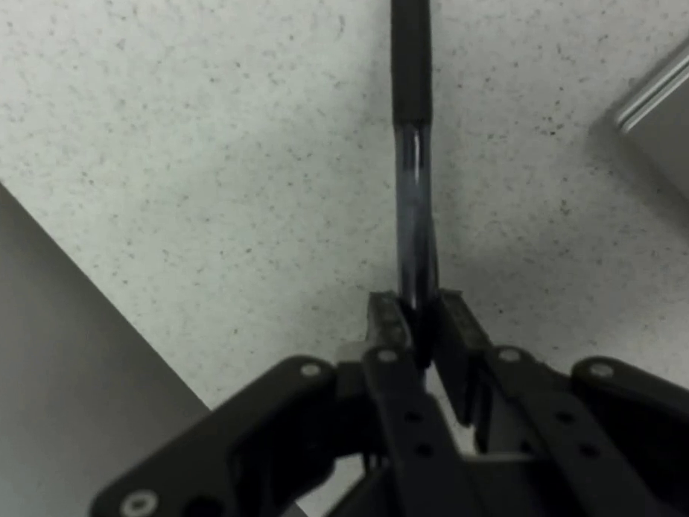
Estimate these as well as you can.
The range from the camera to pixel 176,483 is 8.6 cm.
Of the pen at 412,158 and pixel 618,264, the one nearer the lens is the pen at 412,158.
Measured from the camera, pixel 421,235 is 16.7 cm away.
